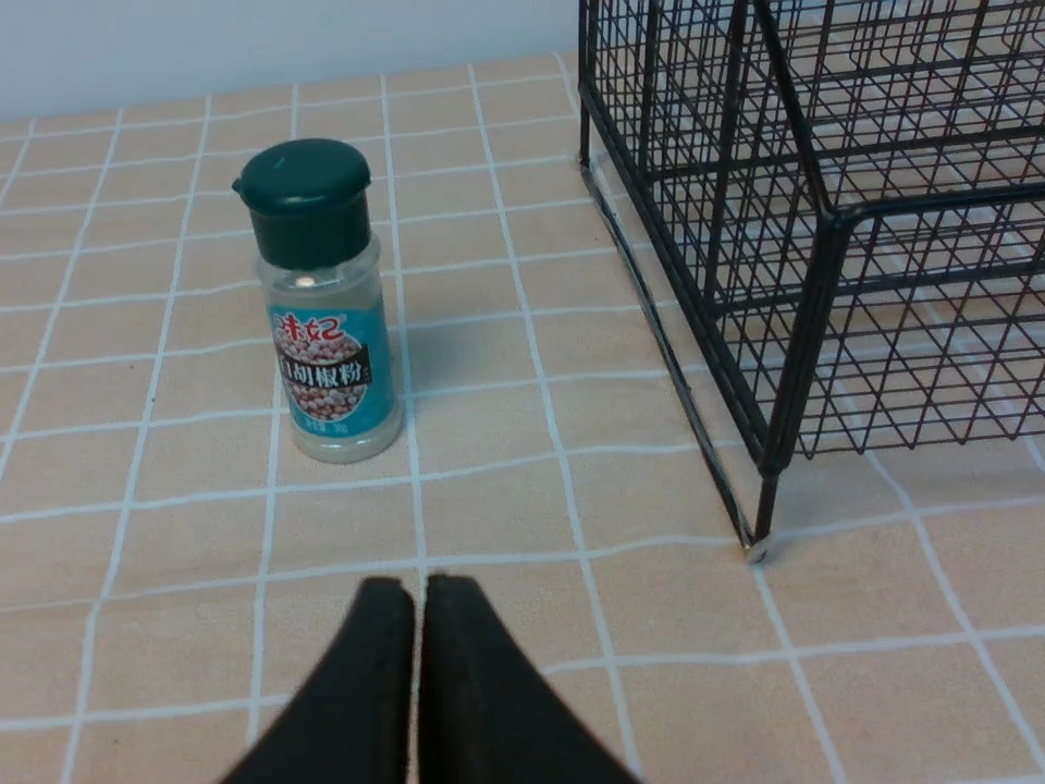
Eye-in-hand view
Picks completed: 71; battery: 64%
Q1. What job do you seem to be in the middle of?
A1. I seem to be getting ready to pick up the small bottle with the green cap, perhaps to put it in the wire basket.

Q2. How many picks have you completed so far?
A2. 71 picks

Q3. Camera distance of the shaker near (326,304) in mm? Answer in a sentence.
A3. From where the picture was taken, the shaker near (326,304) is about 284 millimeters away.

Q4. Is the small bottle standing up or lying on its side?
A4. It is standing upright.

Q5. Determine the physical width of the shaker near (326,304). Answer in mm. Answer in a sentence.
A5. Measured across, the shaker near (326,304) comes to 35 millimeters.

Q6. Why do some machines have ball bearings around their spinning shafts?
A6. Ball bearings cut down friction so the shaft can turn smoothly with less wear.

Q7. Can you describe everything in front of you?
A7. A small clear bottle with a dark green cap and a blue label stands on a tan surface marked with a grid of white lines. A black wire mesh basket sits to the right, and the dark, blurry tips of my gripper show at the bottom.

Q8. How long is it, the shaker near (326,304) in mm? Answer in a sentence.
A8. Physically, the shaker near (326,304) is about 107 millimeters in length.

